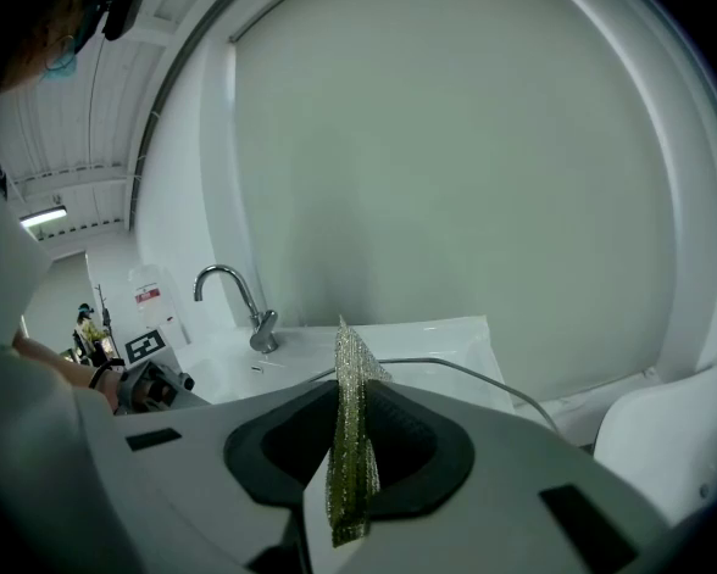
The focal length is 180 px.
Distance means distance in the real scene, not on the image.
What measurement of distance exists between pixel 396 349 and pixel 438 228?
0.993ft

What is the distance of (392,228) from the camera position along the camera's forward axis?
469 mm

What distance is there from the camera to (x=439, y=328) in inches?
12.83

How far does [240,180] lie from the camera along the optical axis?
0.65 m

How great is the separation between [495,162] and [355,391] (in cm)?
53.4

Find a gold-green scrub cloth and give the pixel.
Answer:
[351, 456]

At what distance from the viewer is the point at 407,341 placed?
1.132 ft

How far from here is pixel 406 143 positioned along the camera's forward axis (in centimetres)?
39.7

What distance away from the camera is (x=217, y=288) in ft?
2.02

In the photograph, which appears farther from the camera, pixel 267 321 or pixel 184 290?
pixel 184 290

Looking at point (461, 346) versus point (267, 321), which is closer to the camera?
point (461, 346)

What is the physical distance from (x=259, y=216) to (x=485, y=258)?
0.78 metres

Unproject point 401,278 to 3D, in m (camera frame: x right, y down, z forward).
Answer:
(0.117, -0.023, 0.491)

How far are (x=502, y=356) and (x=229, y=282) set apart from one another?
0.95m

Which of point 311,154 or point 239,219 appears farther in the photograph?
point 239,219

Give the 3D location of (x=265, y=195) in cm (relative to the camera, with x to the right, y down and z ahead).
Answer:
(-35.2, -35.0, 61.2)

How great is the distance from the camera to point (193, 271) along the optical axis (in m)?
0.71

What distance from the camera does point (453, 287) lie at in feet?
1.46
